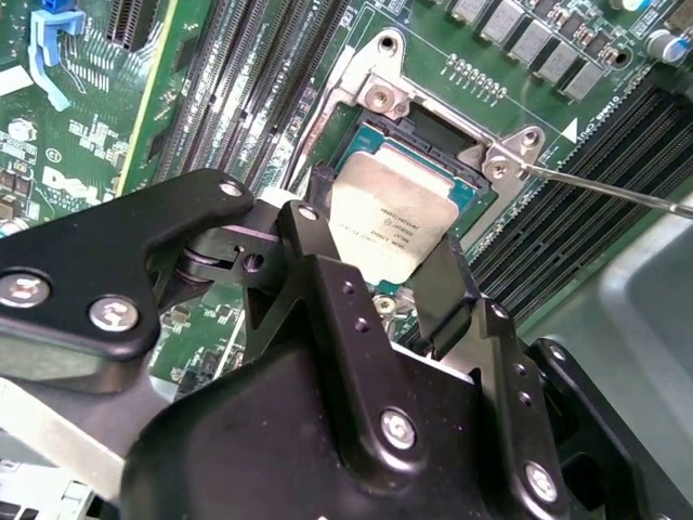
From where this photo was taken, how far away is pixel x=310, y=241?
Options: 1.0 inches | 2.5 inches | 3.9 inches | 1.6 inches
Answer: 3.9 inches
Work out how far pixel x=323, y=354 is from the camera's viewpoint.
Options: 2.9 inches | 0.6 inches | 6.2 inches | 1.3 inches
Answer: 2.9 inches
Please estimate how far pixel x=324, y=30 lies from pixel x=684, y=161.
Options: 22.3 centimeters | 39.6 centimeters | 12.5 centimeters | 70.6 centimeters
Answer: 12.5 centimeters
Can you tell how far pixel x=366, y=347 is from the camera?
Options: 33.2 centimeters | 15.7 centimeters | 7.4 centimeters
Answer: 7.4 centimeters
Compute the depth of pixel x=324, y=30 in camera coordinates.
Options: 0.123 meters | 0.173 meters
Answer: 0.123 meters
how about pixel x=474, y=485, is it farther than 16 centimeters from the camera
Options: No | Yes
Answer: No
